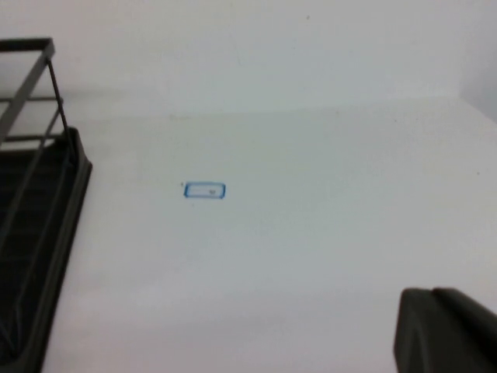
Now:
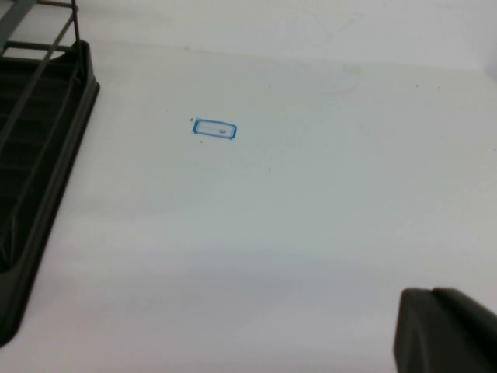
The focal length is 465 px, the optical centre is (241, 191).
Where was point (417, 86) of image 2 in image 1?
[395, 120]
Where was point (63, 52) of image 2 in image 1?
[54, 139]
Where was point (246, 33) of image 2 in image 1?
[226, 94]
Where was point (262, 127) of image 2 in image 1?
[250, 182]
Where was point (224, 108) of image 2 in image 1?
[212, 168]
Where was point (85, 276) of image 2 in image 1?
[90, 355]
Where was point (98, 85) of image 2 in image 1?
[90, 164]
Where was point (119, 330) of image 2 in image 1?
out of view
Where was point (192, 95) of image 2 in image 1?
[180, 160]
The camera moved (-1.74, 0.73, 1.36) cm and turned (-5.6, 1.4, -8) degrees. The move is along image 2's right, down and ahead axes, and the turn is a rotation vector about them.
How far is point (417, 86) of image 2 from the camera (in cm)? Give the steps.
Same point in image 1: (395, 120)
Lens distortion: small
With the camera's turn undone = (395, 120) rotated by (5.6, -1.4, 8) degrees = (397, 95)
Shift in x = 397 − 417 = -20 px
Pixels from centre = 397 − 241 = 156 px
Depth = (focal length × move right − pixels from centre × move ahead) / shift = (465 × (-1.74) − 156 × 1.36) / (-20) = (-809.1 − 212.16) / (-20) = -1021.26 / (-20) = 51.1 cm
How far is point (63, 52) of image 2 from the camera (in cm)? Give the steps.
Same point in image 1: (54, 139)
Lens distortion: small
With the camera's turn undone = (54, 139) rotated by (5.6, -1.4, 8) degrees = (50, 64)
Shift in x = 50 − 63 = -13 px
Pixels from centre = 50 − 241 = -191 px
Depth = (focal length × move right − pixels from centre × move ahead) / shift = (465 × (-1.74) − (-191) × 1.36) / (-13) = (-809.1 − (-259.76)) / (-13) = -549.34 / (-13) = 42.3 cm
